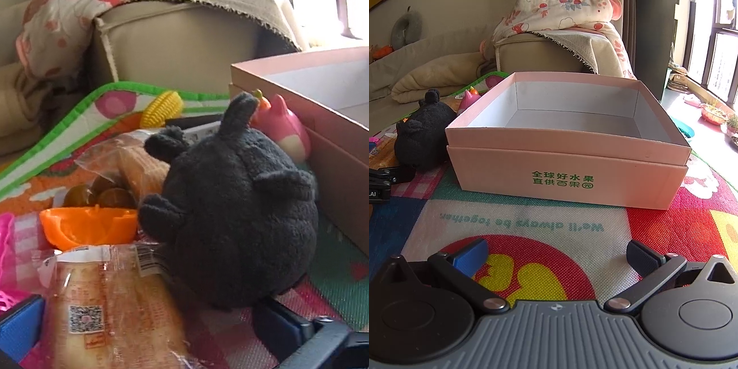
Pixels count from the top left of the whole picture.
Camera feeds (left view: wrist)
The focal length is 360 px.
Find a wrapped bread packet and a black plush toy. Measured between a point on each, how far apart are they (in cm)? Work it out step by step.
Wrapped bread packet: at (113, 317), depth ≈ 13.7 cm
Black plush toy: at (235, 221), depth ≈ 13.2 cm
Offset in the image plane ≈ 6.0 cm
Depth offset = 13.7 - 13.2 = 0.5 cm
Total distance = √(offset in the image plane² + depth offset²) = √(6.0² + 0.5²) = 6.0 cm
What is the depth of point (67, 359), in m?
0.122
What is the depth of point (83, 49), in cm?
46.0
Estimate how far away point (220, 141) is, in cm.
14.6
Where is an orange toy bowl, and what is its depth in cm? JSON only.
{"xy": [89, 226], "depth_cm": 21.3}
